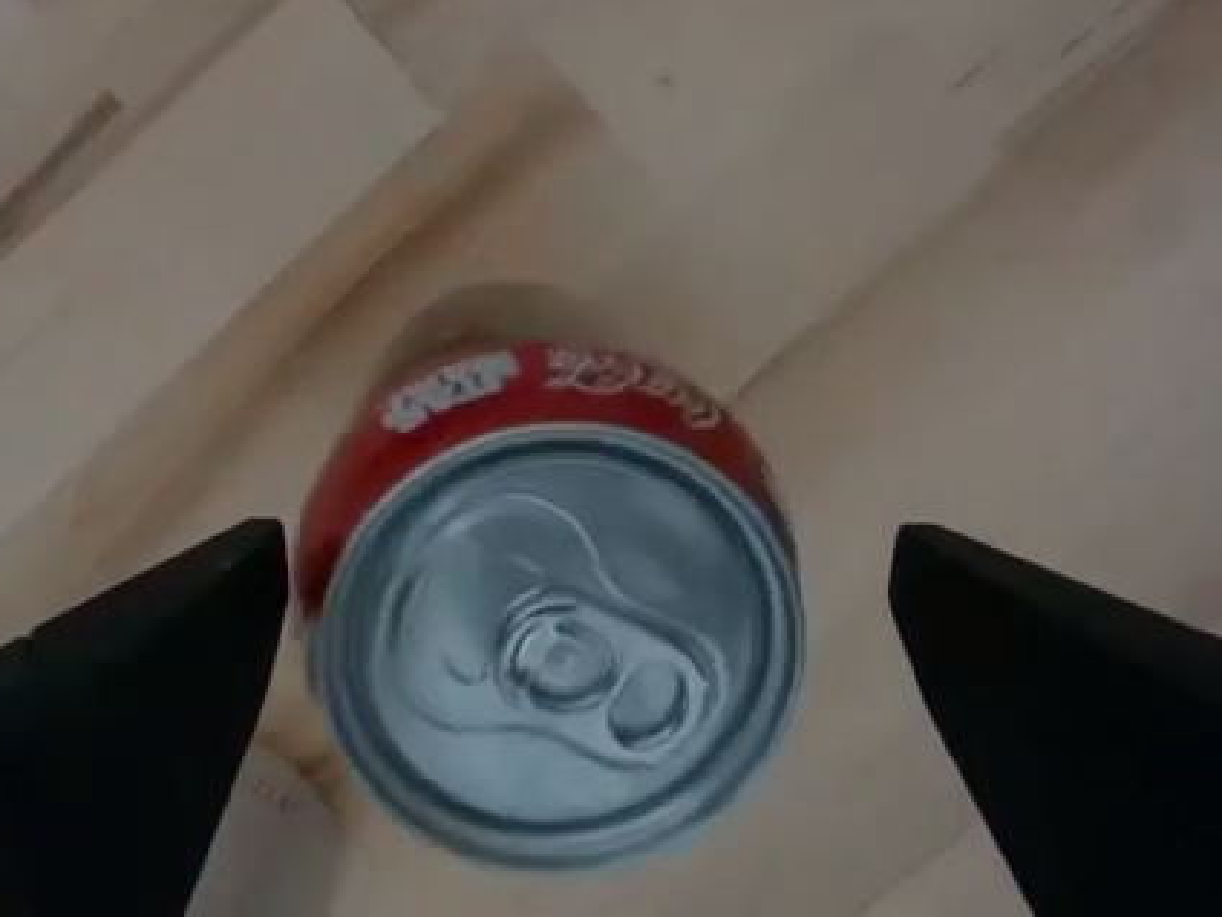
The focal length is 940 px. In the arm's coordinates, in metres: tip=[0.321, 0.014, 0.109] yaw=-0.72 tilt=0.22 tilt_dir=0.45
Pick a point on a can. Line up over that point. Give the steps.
Can: pixel (549, 589)
Where the gripper would land: (599, 569)
Error right in the picture ≈ -0.006 m
Error up in the picture ≈ -0.001 m
Picture right, in the arm's axes = (cos(yaw), sin(yaw)) = (cos(-0.72), sin(-0.72)) = (0.752, -0.659)
Picture up, in the arm's axes = (-sin(yaw), cos(yaw)) = (0.659, 0.752)
Move = error right · picture right + error up · picture up = -0.006 · (0.752, -0.659) + (-0.001) · (0.659, 0.752) = (-0.005, 0.003) m
New position = tip + move = (0.321, 0.014) + (-0.005, 0.003) = (0.316, 0.017) m
Distance to move = √((-0.005)² + 0.003²) = 0.006 m
Lined up to begin with (within 0.02 m)? 0.006 < 0.02, so yes
